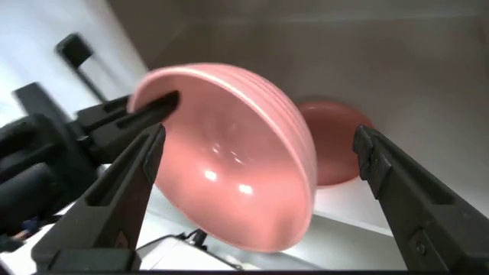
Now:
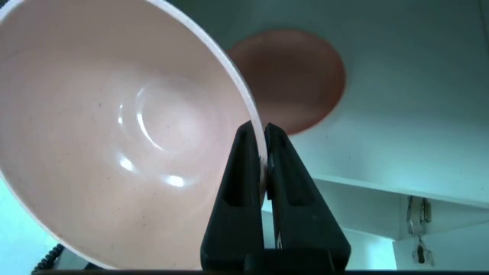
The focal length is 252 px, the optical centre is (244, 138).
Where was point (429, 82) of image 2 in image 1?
[451, 154]
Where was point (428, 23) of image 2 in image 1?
[450, 107]
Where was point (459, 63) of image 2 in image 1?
[478, 141]
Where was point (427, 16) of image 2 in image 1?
[450, 101]
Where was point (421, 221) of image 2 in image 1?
out of view
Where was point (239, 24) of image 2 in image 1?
[293, 92]
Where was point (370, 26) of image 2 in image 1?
[401, 104]
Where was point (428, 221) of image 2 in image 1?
out of view
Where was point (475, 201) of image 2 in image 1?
out of view
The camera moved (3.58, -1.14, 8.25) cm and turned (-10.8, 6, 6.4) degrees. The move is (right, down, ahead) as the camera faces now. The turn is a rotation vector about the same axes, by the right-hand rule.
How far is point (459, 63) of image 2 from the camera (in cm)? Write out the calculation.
In image 1: (478, 141)
Lens distortion: small
Without the rotation = (478, 141) rotated by (10.8, -6, -6.4) degrees = (434, 72)
Disparity in x = 434 - 459 = -25 px
Pixels from centre = 434 - 244 = 190 px
Depth = (focal length · move right - pixels from centre · move ahead) / disparity = (252 · 3.58 - 190 · 8.25) / (-25) = (902.16 - 1567.5) / (-25) = -665.34 / (-25) = 26.6 cm
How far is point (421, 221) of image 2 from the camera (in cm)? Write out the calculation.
In image 1: out of view, so can't triangulate
Depth by eye ≈ 38.7 cm
